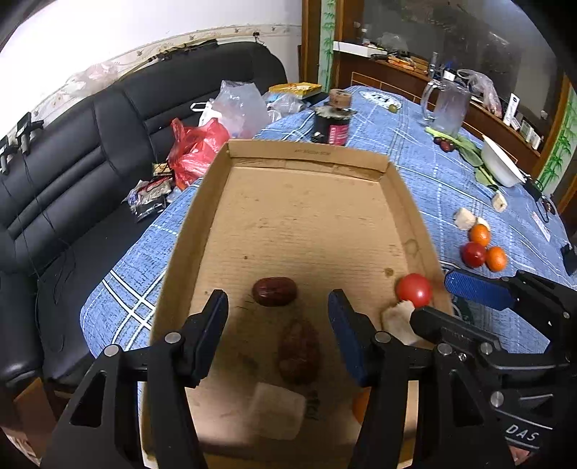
How far is the red plastic bag at 195,149 from the shallow brown cardboard tray at 325,217?
574 mm.
Who's closer to the camera, the shallow brown cardboard tray at 325,217 or the wrinkled dark-red date at 271,290?
The wrinkled dark-red date.
How wide do my fingers need to spread to hold the wrinkled dark-red date at 271,290?
21 mm.
